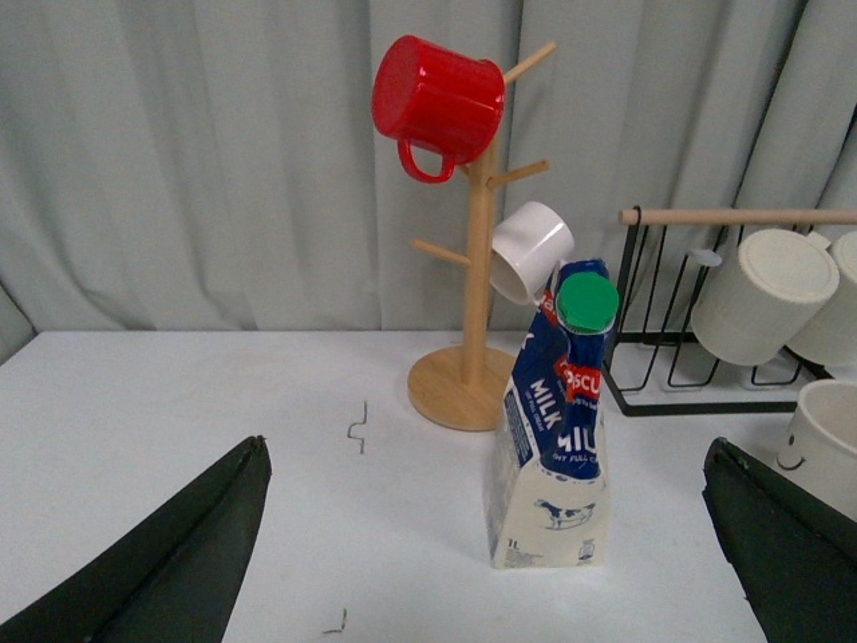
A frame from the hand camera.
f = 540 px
Q: If someone pokes the right side of the green cap at <587, 300> from the camera's perspective, does it slide closer or farther with respect to the cup?
A: Closer
Q: Does a push to the right in the image carry the cup away from or toward the green cap at <587, 300>?
A: Toward
